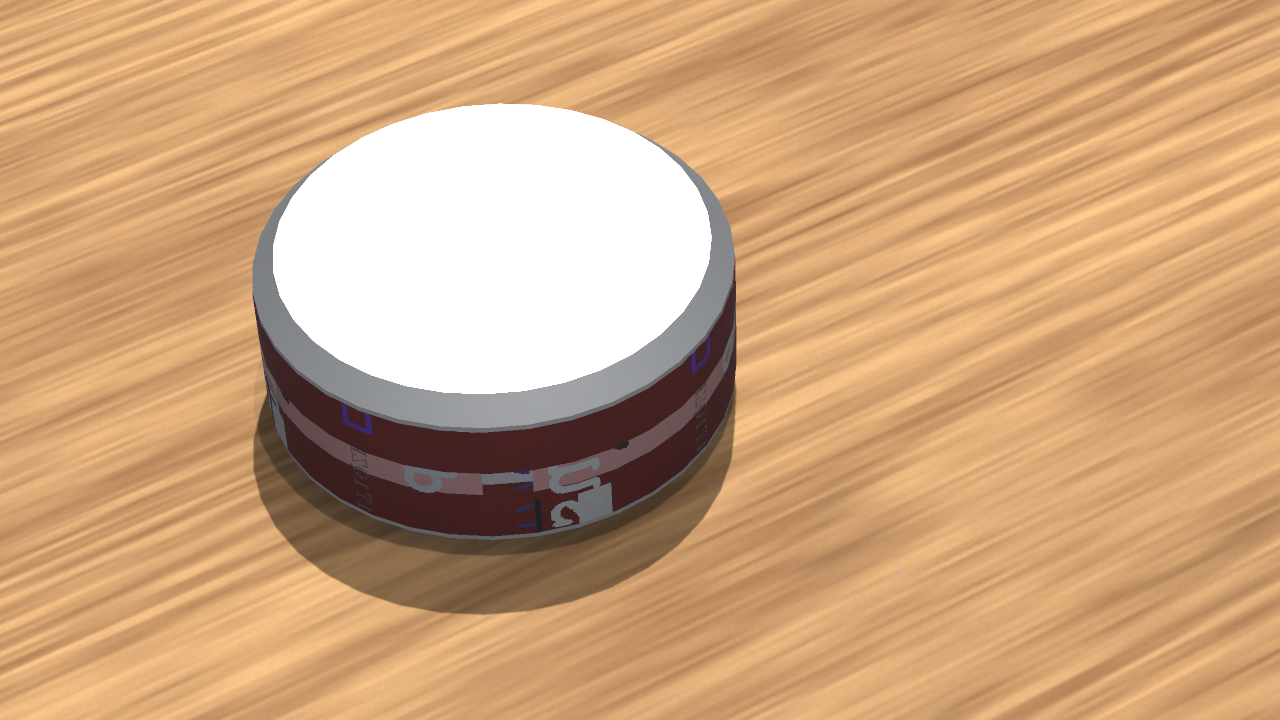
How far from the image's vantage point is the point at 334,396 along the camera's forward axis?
54.8 centimetres

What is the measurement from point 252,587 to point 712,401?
0.283 feet

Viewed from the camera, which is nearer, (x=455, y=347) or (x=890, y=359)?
(x=455, y=347)

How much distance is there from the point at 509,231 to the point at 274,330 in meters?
0.04

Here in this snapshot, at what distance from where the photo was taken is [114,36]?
672 millimetres

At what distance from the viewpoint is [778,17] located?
67.0cm

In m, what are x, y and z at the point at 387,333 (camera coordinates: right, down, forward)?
(-0.043, -0.005, 0.552)

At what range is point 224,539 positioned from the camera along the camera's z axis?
0.57 meters

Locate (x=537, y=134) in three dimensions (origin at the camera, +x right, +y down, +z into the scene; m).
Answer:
(-0.019, -0.041, 0.590)

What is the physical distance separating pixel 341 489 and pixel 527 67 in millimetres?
130

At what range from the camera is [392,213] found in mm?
575

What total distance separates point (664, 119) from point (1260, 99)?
119 mm

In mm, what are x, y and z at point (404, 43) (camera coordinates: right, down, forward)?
(-48, -65, 668)

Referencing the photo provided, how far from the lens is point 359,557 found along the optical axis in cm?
56.2

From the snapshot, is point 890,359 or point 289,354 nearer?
point 289,354

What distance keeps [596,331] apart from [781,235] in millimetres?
80

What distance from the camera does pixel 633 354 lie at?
54.7 cm

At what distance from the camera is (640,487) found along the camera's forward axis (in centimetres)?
56.2

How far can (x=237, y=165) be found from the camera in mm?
641

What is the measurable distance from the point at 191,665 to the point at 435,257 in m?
0.08
